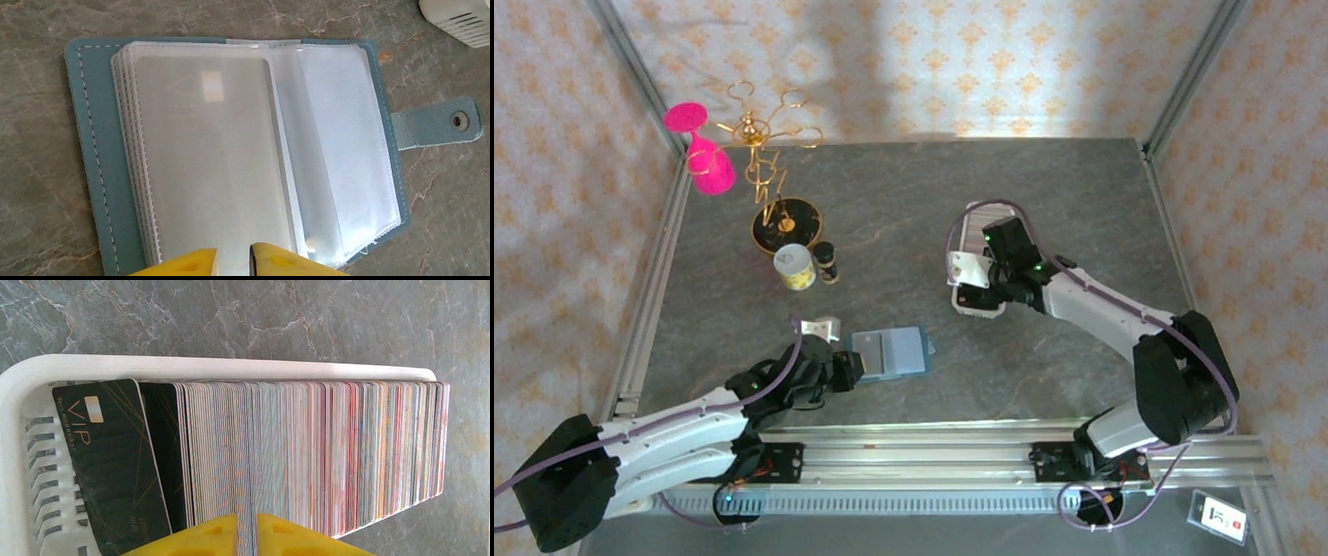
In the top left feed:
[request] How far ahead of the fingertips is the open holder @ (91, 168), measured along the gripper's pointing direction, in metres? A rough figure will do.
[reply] I'd say 0.02 m.
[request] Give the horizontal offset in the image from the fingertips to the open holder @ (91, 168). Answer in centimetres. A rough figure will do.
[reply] My estimate is 4 cm to the left.
